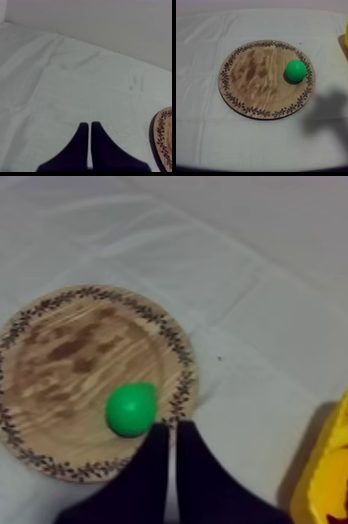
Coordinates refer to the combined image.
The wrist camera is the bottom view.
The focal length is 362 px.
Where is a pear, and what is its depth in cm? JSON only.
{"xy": [132, 407], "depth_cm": 41.1}
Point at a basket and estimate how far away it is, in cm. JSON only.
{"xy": [309, 486], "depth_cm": 35.7}
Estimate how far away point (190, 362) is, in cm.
50.4
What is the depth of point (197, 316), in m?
0.558
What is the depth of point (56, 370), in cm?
47.6
